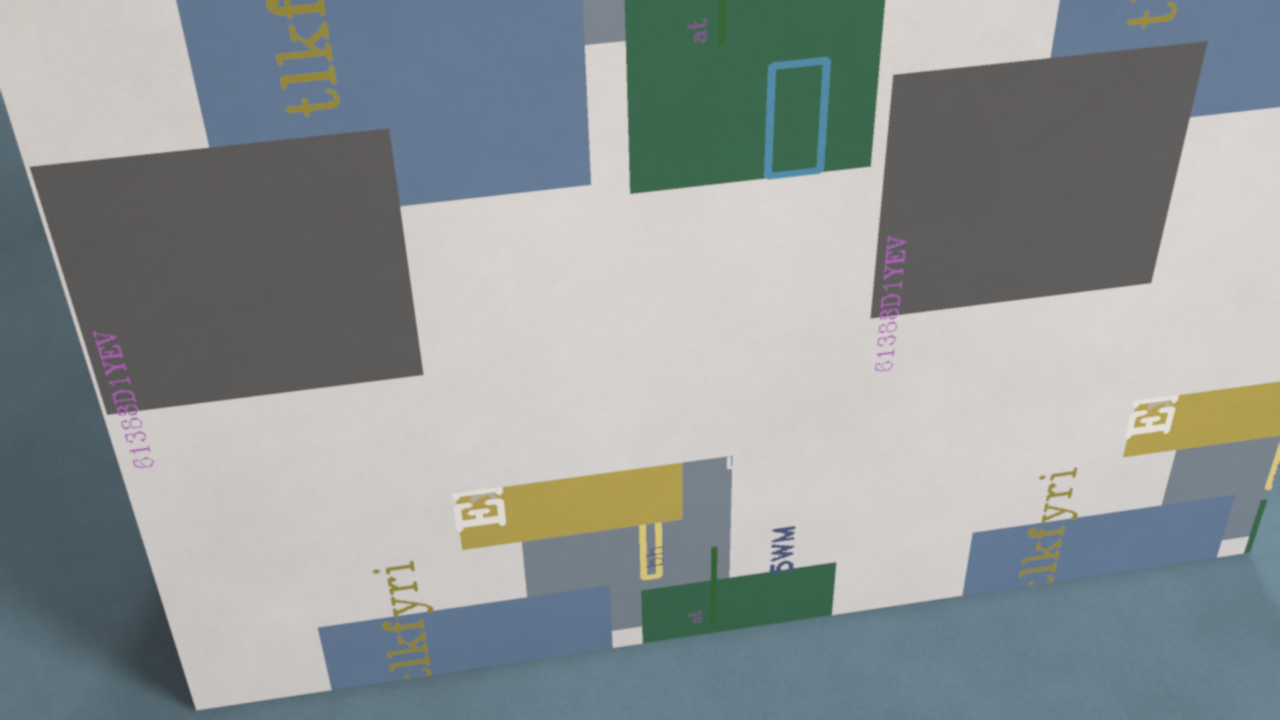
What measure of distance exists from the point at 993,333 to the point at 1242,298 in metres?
0.045

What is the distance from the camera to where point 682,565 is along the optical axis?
0.289 metres

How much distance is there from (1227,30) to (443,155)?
12.0 cm

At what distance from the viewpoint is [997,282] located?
260 mm

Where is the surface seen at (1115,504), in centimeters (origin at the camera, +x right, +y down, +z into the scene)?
(9.1, 2.8, 30.0)

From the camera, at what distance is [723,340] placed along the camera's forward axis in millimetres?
257

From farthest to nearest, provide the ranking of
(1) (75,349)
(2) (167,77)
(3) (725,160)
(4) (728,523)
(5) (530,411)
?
(1) (75,349), (4) (728,523), (5) (530,411), (3) (725,160), (2) (167,77)

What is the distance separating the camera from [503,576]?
28.3 cm

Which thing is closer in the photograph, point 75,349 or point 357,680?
point 357,680

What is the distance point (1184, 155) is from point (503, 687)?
0.505 feet

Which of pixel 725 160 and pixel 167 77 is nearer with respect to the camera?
pixel 167 77

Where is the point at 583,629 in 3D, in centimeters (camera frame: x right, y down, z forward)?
(-1.1, 5.1, 29.6)

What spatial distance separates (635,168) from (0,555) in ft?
0.572

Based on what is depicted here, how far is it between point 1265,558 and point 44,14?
24.8cm

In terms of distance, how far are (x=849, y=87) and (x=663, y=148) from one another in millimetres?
29

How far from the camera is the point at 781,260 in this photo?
249 millimetres

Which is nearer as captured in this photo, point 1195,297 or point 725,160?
point 725,160

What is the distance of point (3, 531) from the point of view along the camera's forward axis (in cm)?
32.9

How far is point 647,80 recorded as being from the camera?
0.736 ft

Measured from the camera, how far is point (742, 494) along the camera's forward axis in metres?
0.280

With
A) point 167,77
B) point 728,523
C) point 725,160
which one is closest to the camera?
point 167,77

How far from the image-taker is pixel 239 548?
0.267 meters

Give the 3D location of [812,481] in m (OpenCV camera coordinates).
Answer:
(0.031, 0.022, 0.282)
